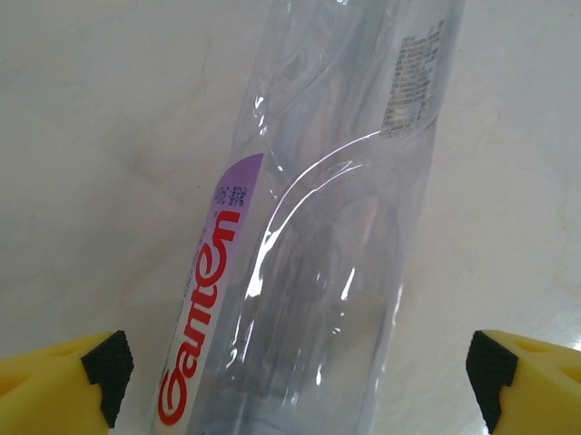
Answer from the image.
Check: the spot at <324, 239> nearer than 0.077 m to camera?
no
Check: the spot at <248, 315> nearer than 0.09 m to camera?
no
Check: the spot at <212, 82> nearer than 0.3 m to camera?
yes
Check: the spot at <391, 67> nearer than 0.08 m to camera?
no
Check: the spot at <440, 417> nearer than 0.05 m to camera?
no
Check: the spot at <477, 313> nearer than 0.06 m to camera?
no
